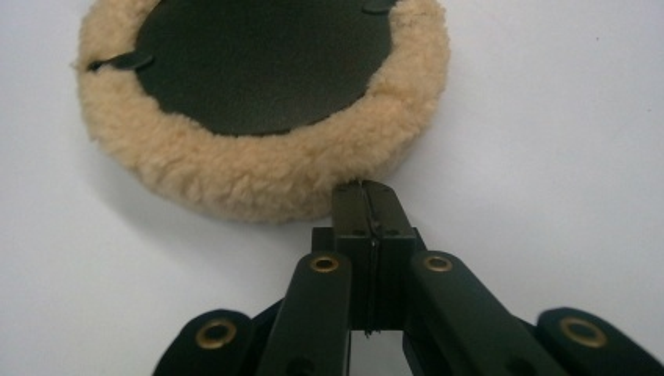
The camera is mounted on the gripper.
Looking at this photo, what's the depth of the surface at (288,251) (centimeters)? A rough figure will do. 11 centimeters
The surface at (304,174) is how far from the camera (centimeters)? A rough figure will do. 10 centimeters
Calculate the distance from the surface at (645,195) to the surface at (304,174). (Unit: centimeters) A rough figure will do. 12 centimeters
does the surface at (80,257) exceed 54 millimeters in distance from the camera yes
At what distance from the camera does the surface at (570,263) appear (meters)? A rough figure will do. 0.11 meters
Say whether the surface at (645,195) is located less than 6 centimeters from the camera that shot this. no
